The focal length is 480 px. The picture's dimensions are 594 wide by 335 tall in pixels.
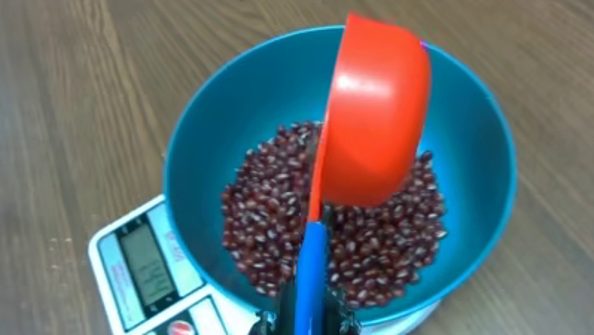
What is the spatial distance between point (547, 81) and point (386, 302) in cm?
23.5

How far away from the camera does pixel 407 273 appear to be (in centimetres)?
24.9

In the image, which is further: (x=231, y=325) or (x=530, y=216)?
(x=530, y=216)

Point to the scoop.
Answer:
(368, 115)

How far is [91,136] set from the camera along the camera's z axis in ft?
1.273

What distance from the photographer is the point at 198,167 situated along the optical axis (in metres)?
0.262

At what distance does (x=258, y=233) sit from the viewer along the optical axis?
265 millimetres

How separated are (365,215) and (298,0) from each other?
0.255 meters

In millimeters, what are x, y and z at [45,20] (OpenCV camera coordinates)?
(-237, -140, 469)

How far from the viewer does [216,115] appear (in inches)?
10.69

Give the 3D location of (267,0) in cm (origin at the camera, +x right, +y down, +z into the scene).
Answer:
(-2.7, -15.3, 44.8)

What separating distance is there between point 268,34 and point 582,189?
0.276 m

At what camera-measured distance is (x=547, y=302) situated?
0.280 metres

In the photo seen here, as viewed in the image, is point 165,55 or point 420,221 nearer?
point 420,221

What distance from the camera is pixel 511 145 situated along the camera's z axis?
216 millimetres

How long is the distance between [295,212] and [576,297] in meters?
0.177

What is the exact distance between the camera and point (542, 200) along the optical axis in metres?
0.314

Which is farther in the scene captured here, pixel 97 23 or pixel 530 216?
pixel 97 23
